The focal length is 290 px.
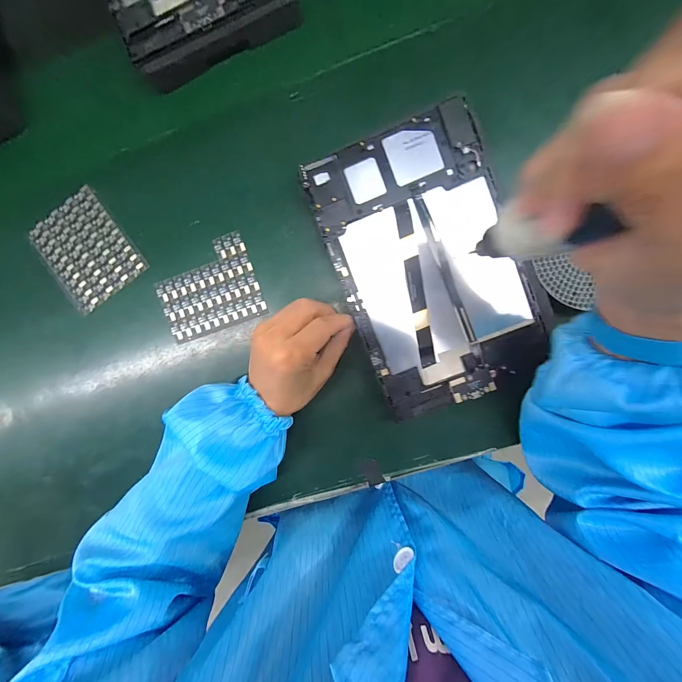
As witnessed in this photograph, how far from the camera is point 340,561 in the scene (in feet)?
0.848

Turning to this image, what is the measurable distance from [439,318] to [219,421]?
7.89 inches

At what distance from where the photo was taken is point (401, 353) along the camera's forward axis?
0.257 meters

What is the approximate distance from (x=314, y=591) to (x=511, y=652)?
0.141 meters

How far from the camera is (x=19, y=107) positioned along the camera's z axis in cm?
27.8

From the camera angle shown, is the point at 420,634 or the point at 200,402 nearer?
the point at 420,634

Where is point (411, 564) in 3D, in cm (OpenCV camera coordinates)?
(5.2, 16.6, 21.3)

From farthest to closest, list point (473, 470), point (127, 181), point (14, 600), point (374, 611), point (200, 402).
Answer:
point (14, 600)
point (473, 470)
point (127, 181)
point (200, 402)
point (374, 611)

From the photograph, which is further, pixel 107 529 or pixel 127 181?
pixel 127 181

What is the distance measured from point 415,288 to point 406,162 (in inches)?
4.12

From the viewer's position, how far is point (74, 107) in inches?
10.79

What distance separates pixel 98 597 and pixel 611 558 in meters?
0.378

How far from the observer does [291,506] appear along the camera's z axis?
0.296 m

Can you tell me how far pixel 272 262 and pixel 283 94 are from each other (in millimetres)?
164

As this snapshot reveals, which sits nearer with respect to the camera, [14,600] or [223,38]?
[223,38]

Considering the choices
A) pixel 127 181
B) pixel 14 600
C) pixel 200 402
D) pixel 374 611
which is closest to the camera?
pixel 374 611

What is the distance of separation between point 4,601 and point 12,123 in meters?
0.657

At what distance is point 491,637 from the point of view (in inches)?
6.50

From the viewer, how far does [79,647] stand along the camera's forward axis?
0.187m

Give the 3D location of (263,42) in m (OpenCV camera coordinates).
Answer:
(-0.072, -0.280, 0.268)

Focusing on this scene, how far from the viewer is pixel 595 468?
199 mm

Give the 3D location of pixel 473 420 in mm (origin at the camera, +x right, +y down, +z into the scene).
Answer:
(147, 88, 318)

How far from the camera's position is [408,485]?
0.320 meters
